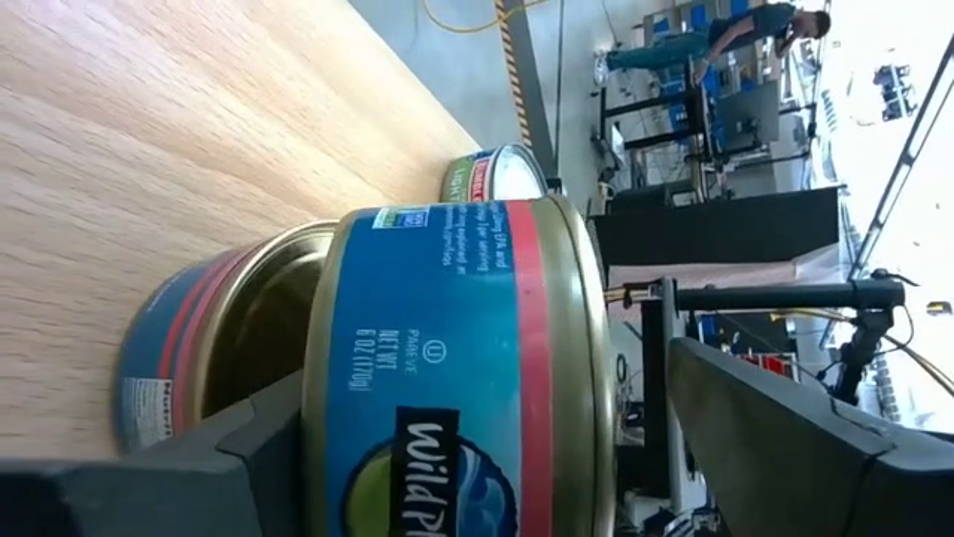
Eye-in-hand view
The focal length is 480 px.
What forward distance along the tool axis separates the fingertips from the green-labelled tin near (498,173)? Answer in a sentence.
For the fingertips to be even with the green-labelled tin near (498,173), the arm must advance 16.0 cm.
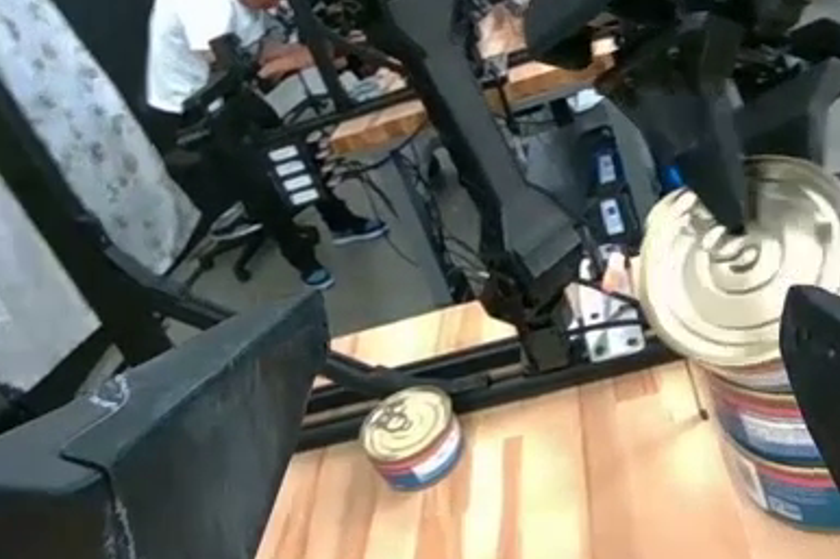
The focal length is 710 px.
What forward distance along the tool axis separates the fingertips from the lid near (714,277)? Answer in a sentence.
For the fingertips to be even with the lid near (714,277), the arm must advance 16.7 cm.
